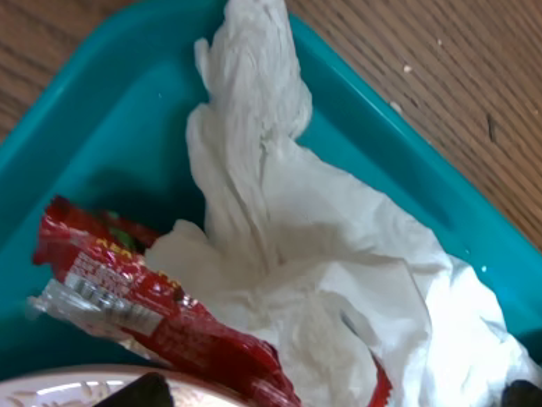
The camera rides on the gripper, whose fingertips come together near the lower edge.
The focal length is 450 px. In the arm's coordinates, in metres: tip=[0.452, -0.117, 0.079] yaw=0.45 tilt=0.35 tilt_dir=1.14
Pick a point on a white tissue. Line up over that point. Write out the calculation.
White tissue: pixel (316, 269)
Going straight down, the gripper lands at: (304, 335)
Gap right in the image ~ 0.005 m
Gap up in the image ~ 0.017 m
Image right, in the arm's axes = (cos(yaw), sin(yaw)) = (cos(0.45), sin(0.45)) = (0.900, 0.435)
Image up, in the arm's axes = (-sin(yaw), cos(yaw)) = (-0.435, 0.900)
Move = gap right * image right + gap up * image up = 0.005 * (0.900, 0.435) + 0.017 * (-0.435, 0.900) = (-0.003, 0.017) m
Target = tip + move = (0.452, -0.117) + (-0.003, 0.017) = (0.449, -0.100) m
Distance to move = sqrt((-0.003)**2 + 0.017**2) = 0.017 m
Lined up to begin with (within 0.02 m)? 0.017 < 0.02, so yes
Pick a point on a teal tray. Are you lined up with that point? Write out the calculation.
Teal tray: pixel (94, 147)
Going straight down, the gripper lands at: (304, 335)
Gap right in the image ~ -0.059 m
Gap up in the image ~ 0.048 m
Image right, in the arm's axes = (cos(yaw), sin(yaw)) = (cos(0.45), sin(0.45)) = (0.900, 0.435)
Image up, in the arm's axes = (-sin(yaw), cos(yaw)) = (-0.435, 0.900)
Move = gap right * image right + gap up * image up = -0.059 * (0.900, 0.435) + 0.048 * (-0.435, 0.900) = (-0.074, 0.018) m
Target = tip + move = (0.452, -0.117) + (-0.074, 0.018) = (0.378, -0.099) m
Distance to move = sqrt((-0.074)**2 + 0.018**2) = 0.076 m
Lined up (within 0.02 m)? 0.076 >= 0.02, so no
